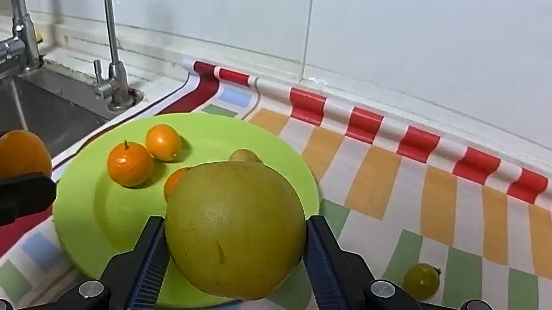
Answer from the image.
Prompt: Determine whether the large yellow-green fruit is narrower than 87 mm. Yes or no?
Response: yes

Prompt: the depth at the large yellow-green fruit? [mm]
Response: Roughly 98 mm from the viewpoint.

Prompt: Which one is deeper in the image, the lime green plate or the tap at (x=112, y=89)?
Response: My answer is the tap.

